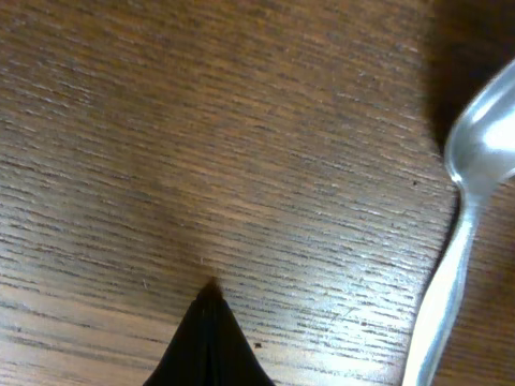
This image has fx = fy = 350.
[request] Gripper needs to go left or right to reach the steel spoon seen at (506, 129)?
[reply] right
